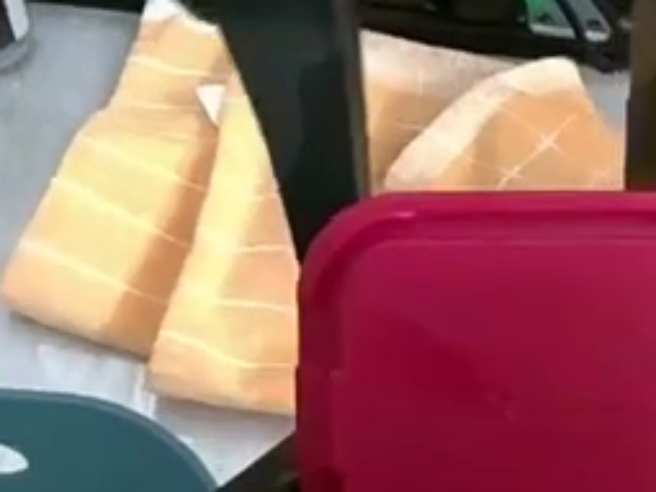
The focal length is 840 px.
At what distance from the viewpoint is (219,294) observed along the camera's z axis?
36.7 centimetres

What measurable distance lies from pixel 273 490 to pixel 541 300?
0.032 metres

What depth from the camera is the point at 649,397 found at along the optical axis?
0.250ft

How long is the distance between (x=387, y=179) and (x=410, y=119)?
48 millimetres

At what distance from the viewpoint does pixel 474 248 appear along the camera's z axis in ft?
0.262

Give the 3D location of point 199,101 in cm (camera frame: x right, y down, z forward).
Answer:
(-6.4, -7.3, 44.8)

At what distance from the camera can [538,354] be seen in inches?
3.08

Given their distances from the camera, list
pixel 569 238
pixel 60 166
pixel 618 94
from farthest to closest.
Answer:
pixel 618 94, pixel 60 166, pixel 569 238

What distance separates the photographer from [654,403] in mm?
76

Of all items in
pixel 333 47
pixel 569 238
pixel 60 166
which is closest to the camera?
pixel 569 238

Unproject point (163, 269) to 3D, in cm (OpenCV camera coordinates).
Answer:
(-7.0, 1.1, 37.8)

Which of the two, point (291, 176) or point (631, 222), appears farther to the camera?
point (291, 176)

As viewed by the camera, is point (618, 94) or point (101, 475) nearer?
point (101, 475)

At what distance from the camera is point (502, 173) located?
1.288 ft

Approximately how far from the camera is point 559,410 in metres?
0.077

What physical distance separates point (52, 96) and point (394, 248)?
41.6cm

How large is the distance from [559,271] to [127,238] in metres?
0.321

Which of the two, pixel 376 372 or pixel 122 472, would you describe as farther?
pixel 122 472

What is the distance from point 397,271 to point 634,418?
0.089 ft

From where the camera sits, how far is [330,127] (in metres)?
0.116

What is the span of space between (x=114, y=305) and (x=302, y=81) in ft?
0.881

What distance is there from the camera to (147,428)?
0.712 feet

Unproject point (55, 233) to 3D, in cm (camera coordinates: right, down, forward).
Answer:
(-11.4, -0.4, 37.4)
